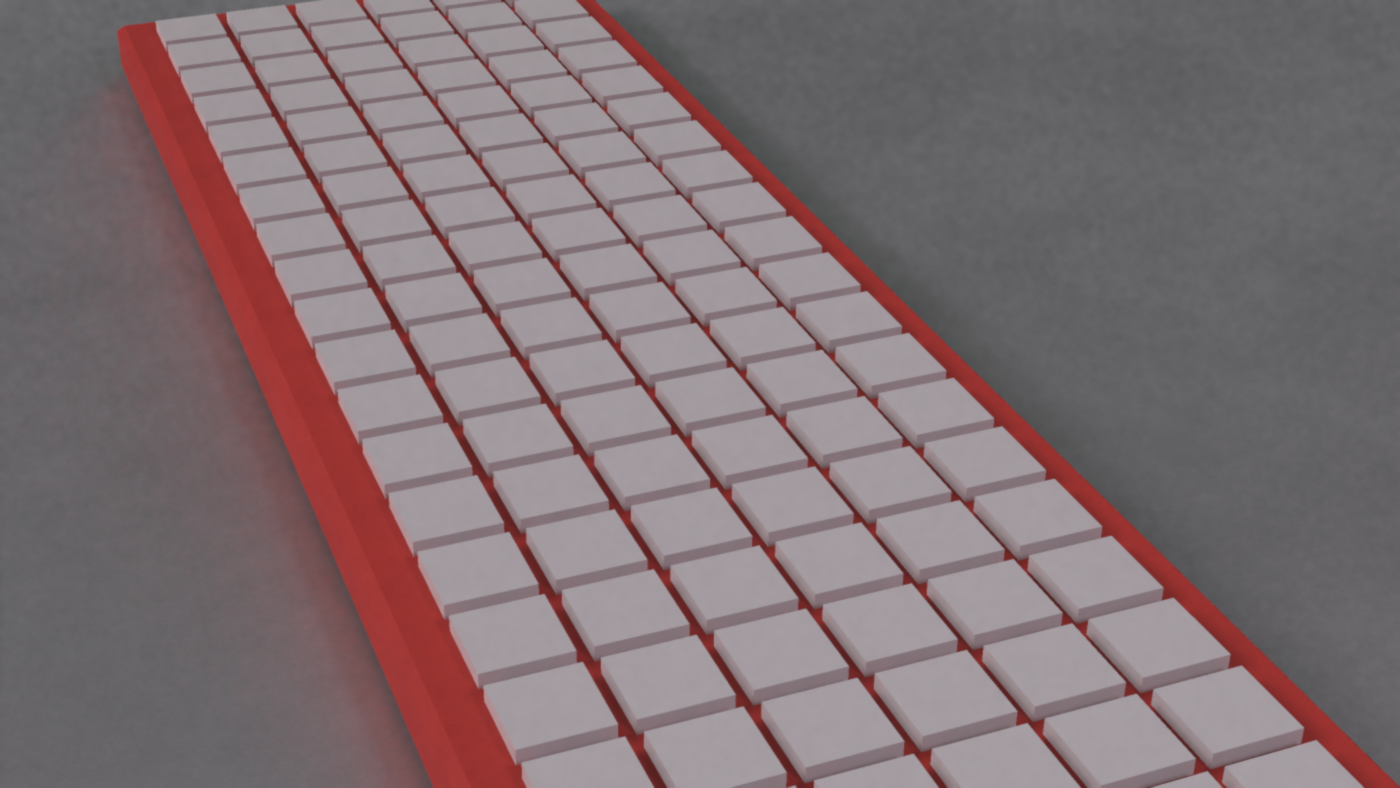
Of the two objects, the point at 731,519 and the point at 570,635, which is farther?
the point at 731,519

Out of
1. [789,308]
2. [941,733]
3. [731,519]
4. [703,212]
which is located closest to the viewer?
[941,733]

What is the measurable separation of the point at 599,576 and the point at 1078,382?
0.133m

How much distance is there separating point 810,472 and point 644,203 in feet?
0.376

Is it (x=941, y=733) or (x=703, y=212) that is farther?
(x=703, y=212)

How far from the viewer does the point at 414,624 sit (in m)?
0.334

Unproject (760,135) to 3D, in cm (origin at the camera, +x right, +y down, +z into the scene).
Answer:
(1.6, -6.7, 53.8)

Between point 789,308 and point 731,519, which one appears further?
point 789,308

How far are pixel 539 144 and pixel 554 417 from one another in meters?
0.119

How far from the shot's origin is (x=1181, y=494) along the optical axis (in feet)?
1.293

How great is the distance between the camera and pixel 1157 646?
0.326 meters

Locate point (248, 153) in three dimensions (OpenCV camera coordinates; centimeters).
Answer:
(-10.5, -5.6, 48.4)

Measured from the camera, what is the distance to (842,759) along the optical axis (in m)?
0.303

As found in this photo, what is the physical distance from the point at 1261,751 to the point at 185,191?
0.286 meters

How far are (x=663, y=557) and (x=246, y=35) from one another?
0.263 meters

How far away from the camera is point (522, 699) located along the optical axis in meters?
0.313

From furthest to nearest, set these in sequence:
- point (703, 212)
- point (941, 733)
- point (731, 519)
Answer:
point (703, 212) > point (731, 519) > point (941, 733)

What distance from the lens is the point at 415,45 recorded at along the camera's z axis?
54.4 cm

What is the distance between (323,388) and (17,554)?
6.4cm

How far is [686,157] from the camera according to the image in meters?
0.485

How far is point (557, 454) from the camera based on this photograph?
1.230ft

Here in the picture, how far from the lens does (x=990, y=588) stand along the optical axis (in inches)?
13.34

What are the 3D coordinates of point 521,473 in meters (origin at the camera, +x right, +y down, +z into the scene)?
(-0.032, 0.014, 0.367)
